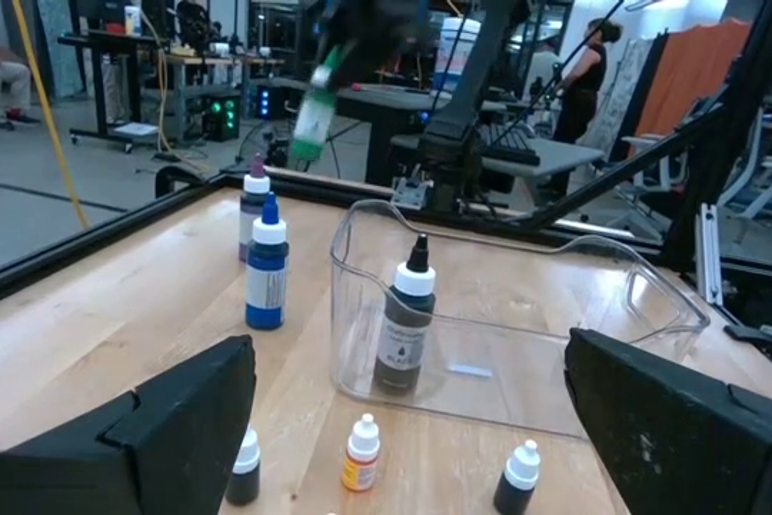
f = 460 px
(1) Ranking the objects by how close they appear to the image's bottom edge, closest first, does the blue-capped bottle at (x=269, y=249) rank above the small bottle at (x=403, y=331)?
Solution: no
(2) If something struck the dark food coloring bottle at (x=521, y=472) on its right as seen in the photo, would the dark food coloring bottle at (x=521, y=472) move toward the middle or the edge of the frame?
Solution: the middle
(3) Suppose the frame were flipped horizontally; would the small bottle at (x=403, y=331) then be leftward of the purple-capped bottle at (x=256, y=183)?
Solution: yes
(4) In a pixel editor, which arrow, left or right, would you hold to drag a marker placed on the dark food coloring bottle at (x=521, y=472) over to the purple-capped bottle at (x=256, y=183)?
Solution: left
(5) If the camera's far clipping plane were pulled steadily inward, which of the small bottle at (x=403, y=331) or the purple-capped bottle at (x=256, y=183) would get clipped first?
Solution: the purple-capped bottle
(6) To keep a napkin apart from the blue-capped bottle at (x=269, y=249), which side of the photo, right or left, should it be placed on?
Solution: right
